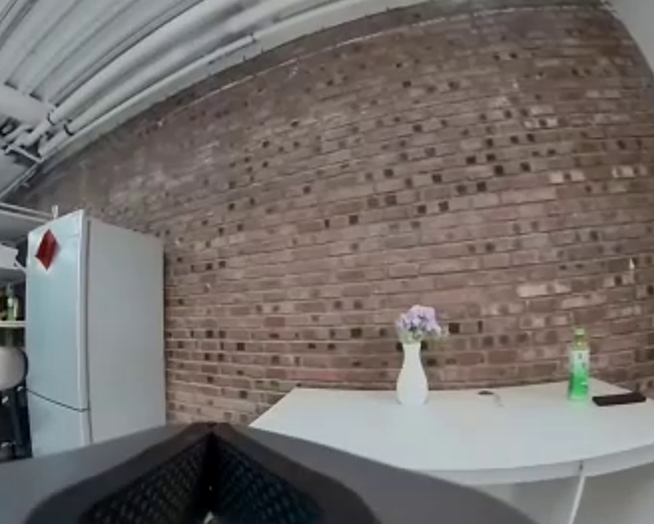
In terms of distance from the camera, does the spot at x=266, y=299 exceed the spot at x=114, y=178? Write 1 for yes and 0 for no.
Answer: 0
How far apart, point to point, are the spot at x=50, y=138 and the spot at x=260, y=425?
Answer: I get 272 cm.
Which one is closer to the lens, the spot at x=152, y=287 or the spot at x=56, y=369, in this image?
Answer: The spot at x=56, y=369 is closer.
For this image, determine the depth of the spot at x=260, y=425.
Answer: I'd say 77 cm.
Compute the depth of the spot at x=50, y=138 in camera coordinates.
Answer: 167 cm or so.
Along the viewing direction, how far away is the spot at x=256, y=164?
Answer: 146 cm.
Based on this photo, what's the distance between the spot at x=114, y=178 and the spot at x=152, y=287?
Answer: Close to 105 cm.
